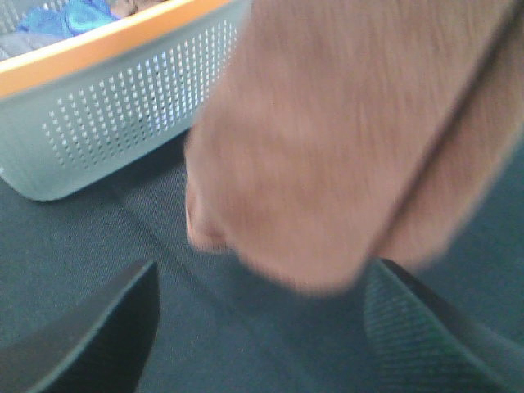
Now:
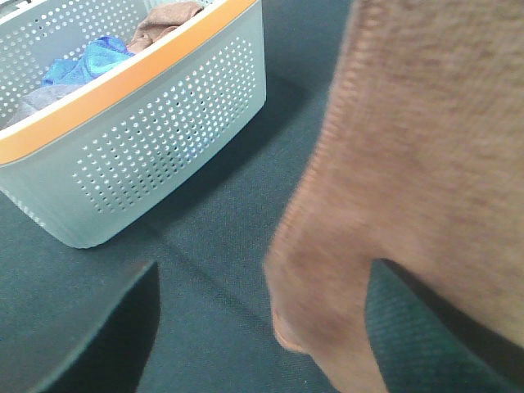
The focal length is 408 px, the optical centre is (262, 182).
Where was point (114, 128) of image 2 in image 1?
[91, 87]
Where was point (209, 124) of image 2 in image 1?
[184, 100]
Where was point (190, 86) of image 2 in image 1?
[172, 59]
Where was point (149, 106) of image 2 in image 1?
[129, 71]
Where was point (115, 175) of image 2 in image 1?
[85, 133]
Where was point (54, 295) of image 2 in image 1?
[4, 242]
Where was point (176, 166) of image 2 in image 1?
[145, 134]
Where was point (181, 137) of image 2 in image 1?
[155, 107]
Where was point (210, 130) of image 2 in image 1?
[184, 106]
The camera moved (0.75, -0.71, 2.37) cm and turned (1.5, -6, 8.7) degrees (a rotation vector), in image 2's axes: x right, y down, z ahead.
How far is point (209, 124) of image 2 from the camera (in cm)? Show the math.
Same point in image 1: (184, 100)
Lens distortion: small
With the camera's turn undone = (184, 100) rotated by (-1.5, 6, -8.7) degrees = (217, 121)
Parallax in x = 217 - 209 = 8 px, too small to triangulate
Depth by eye ≈ 49.0 cm
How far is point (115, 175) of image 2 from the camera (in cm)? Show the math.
Same point in image 1: (85, 133)
Lens distortion: small
With the camera's turn undone = (85, 133) rotated by (-1.5, 6, -8.7) degrees = (130, 169)
Parallax in x = 130 - 115 = 15 px
Pixels from centre = 130 - 262 = -132 px
Depth = (focal length × move right - pixels from centre × move ahead) / parallax = (408 × 0.75 - (-132) × 2.37) / 15 = (306 - (-312.84)) / 15 = 618.84 / 15 = 41.3 cm
